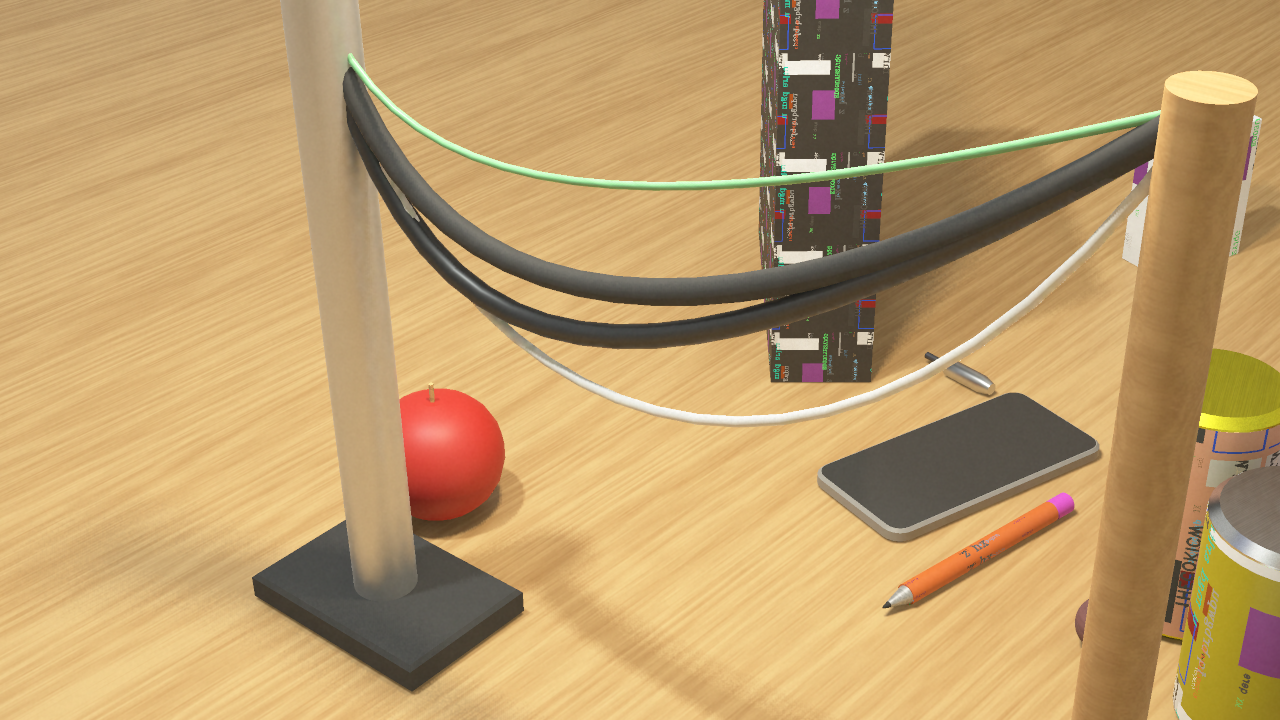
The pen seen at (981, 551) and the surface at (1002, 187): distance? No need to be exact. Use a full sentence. Between the pen seen at (981, 551) and the surface at (1002, 187), the distance is 44cm.
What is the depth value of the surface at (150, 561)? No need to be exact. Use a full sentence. The surface at (150, 561) sits 86cm from the camera.
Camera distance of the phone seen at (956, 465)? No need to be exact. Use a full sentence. The range from the camera to the phone seen at (956, 465) is 91cm.
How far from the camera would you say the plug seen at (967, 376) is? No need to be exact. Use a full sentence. The camera's distance to the plug seen at (967, 376) comes out to 98cm.
